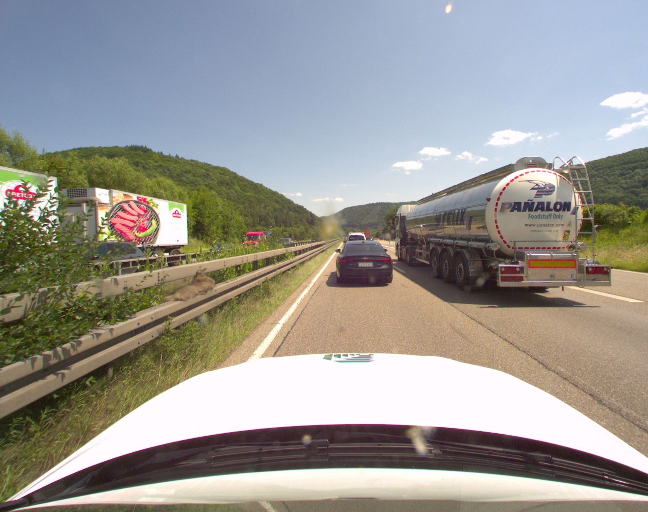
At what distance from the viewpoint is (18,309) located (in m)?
2.22

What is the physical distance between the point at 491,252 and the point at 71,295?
8.22 metres

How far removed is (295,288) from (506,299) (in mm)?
5594

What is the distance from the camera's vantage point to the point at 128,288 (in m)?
3.52

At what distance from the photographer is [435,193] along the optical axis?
13.7 metres

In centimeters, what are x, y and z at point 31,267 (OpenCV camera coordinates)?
(-238, 9, 271)

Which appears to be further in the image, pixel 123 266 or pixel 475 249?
pixel 475 249

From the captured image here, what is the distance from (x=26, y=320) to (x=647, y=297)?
10930mm

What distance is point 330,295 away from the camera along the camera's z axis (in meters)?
8.27

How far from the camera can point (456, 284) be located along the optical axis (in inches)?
375

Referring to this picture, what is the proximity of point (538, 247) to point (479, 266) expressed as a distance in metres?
1.51

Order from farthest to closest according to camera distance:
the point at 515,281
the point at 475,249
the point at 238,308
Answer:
the point at 475,249, the point at 515,281, the point at 238,308

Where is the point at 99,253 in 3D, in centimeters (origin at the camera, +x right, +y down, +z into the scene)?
(-202, -3, 297)

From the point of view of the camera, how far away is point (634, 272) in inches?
472

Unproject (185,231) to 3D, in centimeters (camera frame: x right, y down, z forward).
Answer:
(-900, -166, 2105)

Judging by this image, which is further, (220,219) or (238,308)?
(220,219)

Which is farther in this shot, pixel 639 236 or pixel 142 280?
pixel 639 236

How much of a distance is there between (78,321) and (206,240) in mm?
57163

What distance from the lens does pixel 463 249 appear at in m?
8.38

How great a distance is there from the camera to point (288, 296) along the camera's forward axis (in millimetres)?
8133

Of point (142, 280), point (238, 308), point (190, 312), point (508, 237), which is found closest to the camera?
point (142, 280)

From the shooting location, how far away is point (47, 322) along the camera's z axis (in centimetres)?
241

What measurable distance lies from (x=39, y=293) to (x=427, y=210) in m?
12.4
